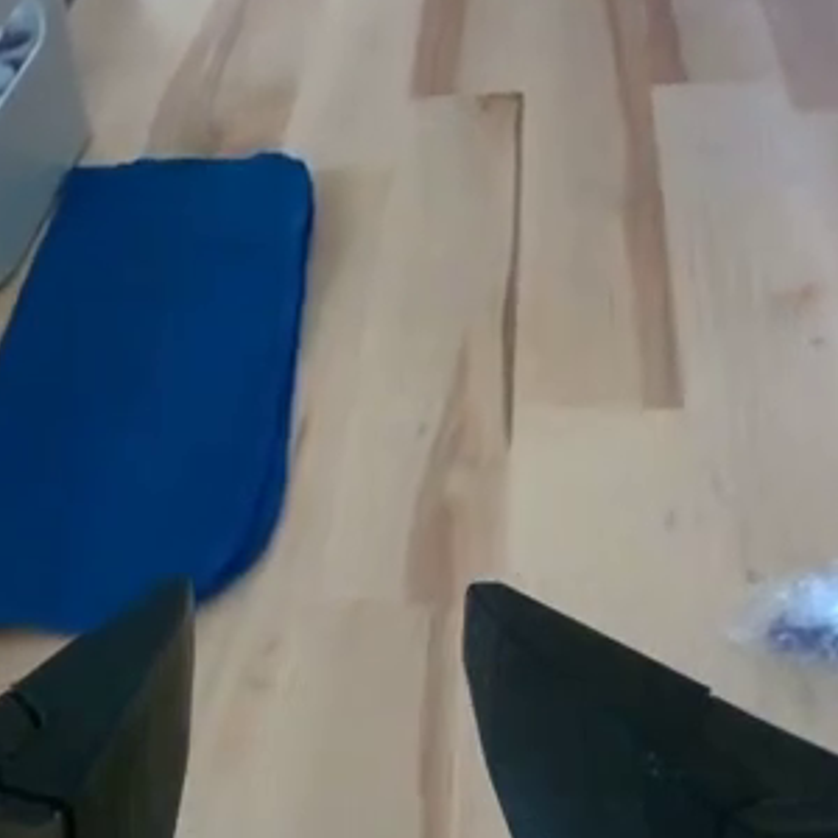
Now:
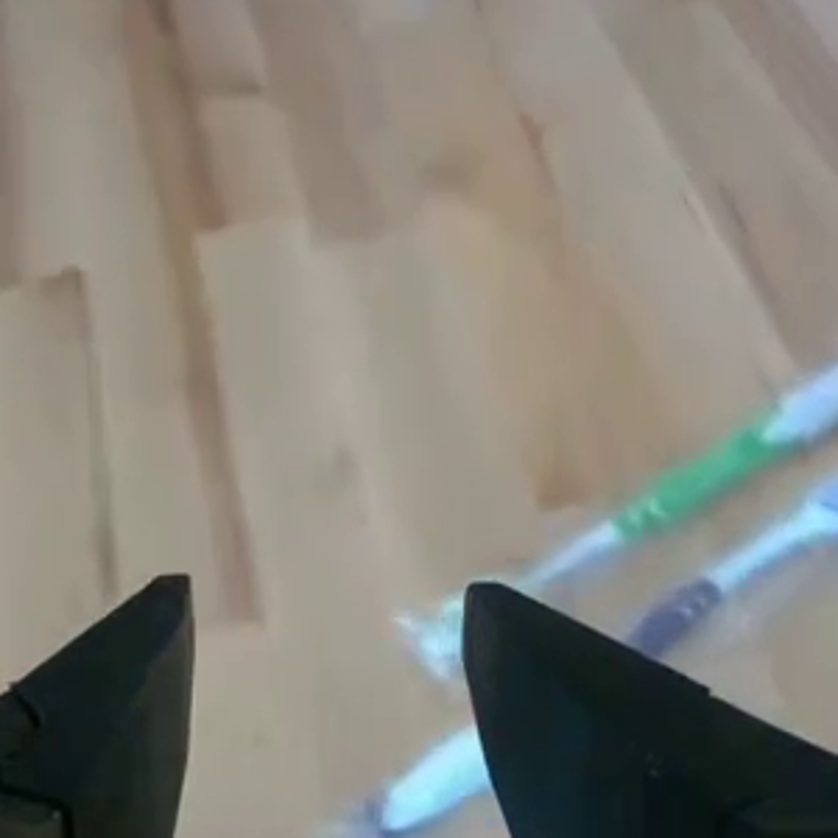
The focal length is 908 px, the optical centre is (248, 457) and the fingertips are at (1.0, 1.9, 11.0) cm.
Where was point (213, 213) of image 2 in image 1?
[674, 72]
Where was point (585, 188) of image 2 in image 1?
out of view
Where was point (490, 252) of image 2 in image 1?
out of view
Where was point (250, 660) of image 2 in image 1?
[664, 445]
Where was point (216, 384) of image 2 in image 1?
[660, 206]
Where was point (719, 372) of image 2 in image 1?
out of view
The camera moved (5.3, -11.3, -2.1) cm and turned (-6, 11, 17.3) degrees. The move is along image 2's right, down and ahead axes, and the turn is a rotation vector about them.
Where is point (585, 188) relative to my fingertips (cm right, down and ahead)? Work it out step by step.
In image 1: out of view, so can't triangulate
Depth by eye: about 32.3 cm
Right of the camera: about 12.1 cm
Down from the camera: about -9.7 cm
From the fingertips = (right, down, depth) - fingertips = (12.1, -9.7, 32.3) - (1.0, 1.9, 11.0) = (11.1, -11.6, 21.3) cm
Between the fingers? no
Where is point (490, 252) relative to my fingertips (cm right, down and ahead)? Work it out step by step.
In image 1: out of view, so can't triangulate
Depth by eye: about 31.8 cm
Right of the camera = (x - centre x) * depth / focal length = (490 - 248) * 31.8 / 908 = 8.5 cm
Down from the camera = (y - centre y) * depth / focal length = (252 - 457) * 31.8 / 908 = -7.2 cm
From the fingertips = (right, down, depth) - fingertips = (8.5, -7.2, 31.8) - (1.0, 1.9, 11.0) = (7.5, -9.1, 20.8) cm
Between the fingers? no
